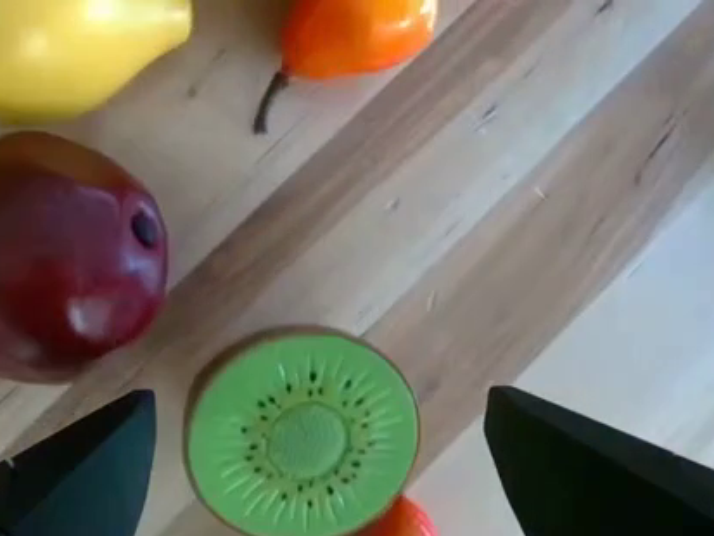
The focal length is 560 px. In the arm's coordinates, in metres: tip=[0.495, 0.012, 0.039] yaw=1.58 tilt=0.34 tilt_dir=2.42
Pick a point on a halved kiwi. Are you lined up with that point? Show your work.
Halved kiwi: at (305, 407)
Spot straight below the gripper: (322, 397)
Gap right in the picture ≈ -0.004 m
Gap up in the picture ≈ -0.002 m
Picture right, in the arm's axes = (cos(yaw), sin(yaw)) = (cos(1.58), sin(1.58)) = (-0.009, 1.000)
Picture up, in the arm's axes = (-sin(yaw), cos(yaw)) = (-1.000, -0.009)
Move = gap right × picture right + gap up × picture up = -0.004 × (-0.009, 1.000) + (-0.002) × (-1.000, -0.009) = (0.002, -0.004) m
Target = tip + move = (0.495, 0.012) + (0.002, -0.004) = (0.497, 0.008) m
Length of the move = √(0.002² + (-0.004)²) = 0.004 m
Lined up (within 0.02 m)? 0.004 < 0.02, so yes
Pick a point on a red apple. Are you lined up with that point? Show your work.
Red apple: at (31, 239)
Spot straight below the gripper: (322, 397)
Gap right in the picture ≈ -0.054 m
Gap up in the picture ≈ 0.031 m
Picture right, in the arm's axes = (cos(yaw), sin(yaw)) = (cos(1.58), sin(1.58)) = (-0.009, 1.000)
Picture up, in the arm's axes = (-sin(yaw), cos(yaw)) = (-1.000, -0.009)
Move = gap right × picture right + gap up × picture up = -0.054 × (-0.009, 1.000) + 0.031 × (-1.000, -0.009) = (-0.031, -0.054) m
Target = tip + move = (0.495, 0.012) + (-0.031, -0.054) = (0.464, -0.042) m
Length of the move = √((-0.031)² + (-0.054)²) = 0.062 m
Lined up (within 0.02 m)? 0.062 ≥ 0.02, so no
